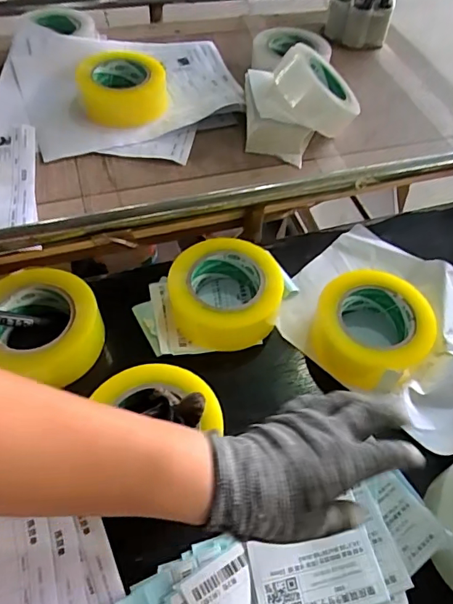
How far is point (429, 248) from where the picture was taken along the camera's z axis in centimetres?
59.1

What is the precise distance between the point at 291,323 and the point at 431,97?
0.429 meters

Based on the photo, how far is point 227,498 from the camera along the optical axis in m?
0.285

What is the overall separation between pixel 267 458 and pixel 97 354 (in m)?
0.268

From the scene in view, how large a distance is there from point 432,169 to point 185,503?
0.500m

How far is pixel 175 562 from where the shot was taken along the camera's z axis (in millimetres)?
385

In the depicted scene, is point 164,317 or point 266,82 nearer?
point 164,317

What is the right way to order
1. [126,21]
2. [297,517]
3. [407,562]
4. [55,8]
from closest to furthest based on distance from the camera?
[297,517] → [407,562] → [55,8] → [126,21]

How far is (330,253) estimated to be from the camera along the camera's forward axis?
23.23 inches

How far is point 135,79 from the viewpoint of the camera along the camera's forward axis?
0.684 m

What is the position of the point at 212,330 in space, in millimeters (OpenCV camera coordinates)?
(-13, 29, 485)

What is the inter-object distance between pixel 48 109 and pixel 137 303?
0.320m

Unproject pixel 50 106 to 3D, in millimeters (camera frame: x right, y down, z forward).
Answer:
(-241, -269, 665)

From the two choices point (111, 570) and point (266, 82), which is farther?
point (266, 82)

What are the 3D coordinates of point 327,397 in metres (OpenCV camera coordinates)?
(0.079, 0.075, 0.367)

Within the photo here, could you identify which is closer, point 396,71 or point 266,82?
point 266,82

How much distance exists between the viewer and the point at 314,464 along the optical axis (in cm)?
30.4

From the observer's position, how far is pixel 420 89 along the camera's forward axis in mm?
713

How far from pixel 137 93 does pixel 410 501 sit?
1.907 feet

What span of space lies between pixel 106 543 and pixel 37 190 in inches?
16.00

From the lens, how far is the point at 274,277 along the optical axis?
20.19 inches

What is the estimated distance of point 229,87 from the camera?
2.280ft

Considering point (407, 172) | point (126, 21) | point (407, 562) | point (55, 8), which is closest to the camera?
point (407, 562)
